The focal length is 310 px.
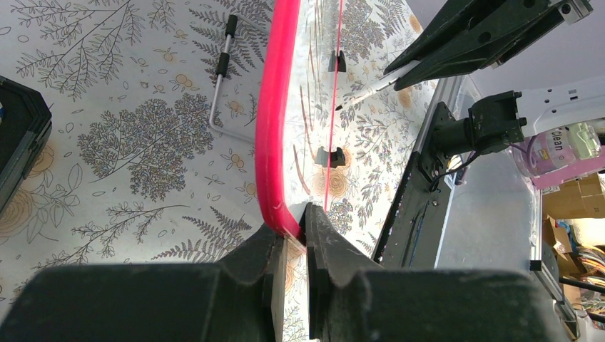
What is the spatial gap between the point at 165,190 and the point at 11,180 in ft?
0.342

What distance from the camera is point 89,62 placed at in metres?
0.259

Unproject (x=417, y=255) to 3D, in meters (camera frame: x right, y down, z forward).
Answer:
(0.180, 0.129, 0.487)

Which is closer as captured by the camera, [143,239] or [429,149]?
[143,239]

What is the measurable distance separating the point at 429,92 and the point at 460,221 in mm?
270

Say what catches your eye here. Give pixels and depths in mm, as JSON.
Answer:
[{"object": "metal stand rod", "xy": [222, 71], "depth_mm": 332}]

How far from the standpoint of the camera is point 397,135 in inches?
20.75

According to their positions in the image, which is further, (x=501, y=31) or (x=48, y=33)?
(x=48, y=33)

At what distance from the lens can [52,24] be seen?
248 millimetres

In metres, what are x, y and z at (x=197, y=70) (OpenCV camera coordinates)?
(-0.111, -0.108, 0.319)

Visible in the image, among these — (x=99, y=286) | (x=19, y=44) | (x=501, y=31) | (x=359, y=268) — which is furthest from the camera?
(x=19, y=44)

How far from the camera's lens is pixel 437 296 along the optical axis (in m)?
0.031

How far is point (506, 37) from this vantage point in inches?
8.48

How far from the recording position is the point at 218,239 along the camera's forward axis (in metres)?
0.296

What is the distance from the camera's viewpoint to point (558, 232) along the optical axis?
2.660 meters

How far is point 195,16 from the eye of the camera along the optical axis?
330mm

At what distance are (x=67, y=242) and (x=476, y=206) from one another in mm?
702

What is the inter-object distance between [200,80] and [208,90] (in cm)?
1.2
